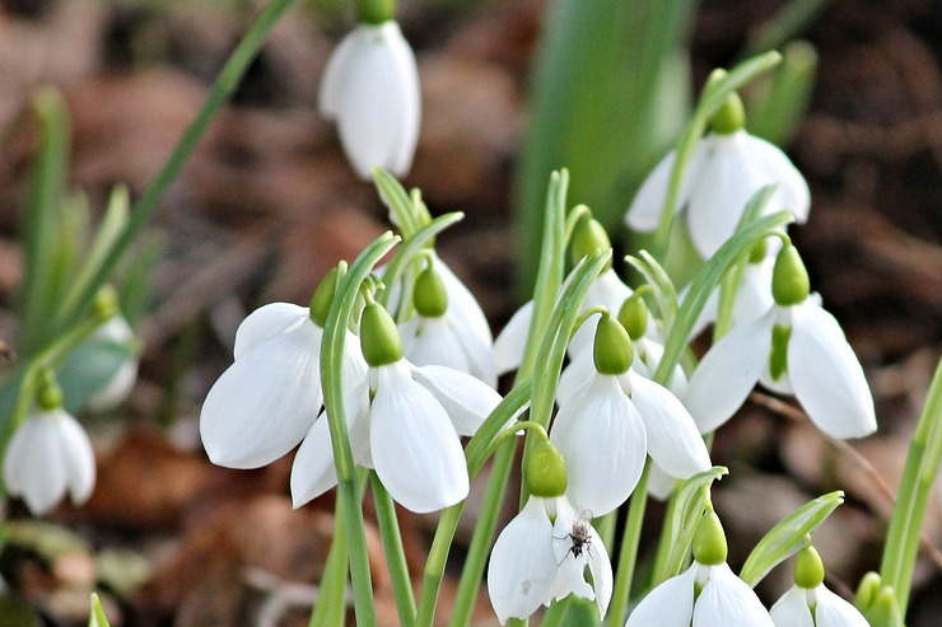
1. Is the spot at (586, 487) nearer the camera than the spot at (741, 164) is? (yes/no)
Yes
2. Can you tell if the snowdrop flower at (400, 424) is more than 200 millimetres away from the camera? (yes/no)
Yes
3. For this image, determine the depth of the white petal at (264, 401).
Roughly 337 millimetres from the viewpoint.
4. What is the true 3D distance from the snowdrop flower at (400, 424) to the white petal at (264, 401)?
Just about 21 millimetres.
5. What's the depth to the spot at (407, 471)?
Its depth is about 328 millimetres.
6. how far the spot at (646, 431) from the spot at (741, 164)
Looks like 91 millimetres.
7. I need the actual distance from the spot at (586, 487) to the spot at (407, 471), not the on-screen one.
Approximately 28 millimetres.
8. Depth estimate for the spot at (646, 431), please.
345 millimetres or so.
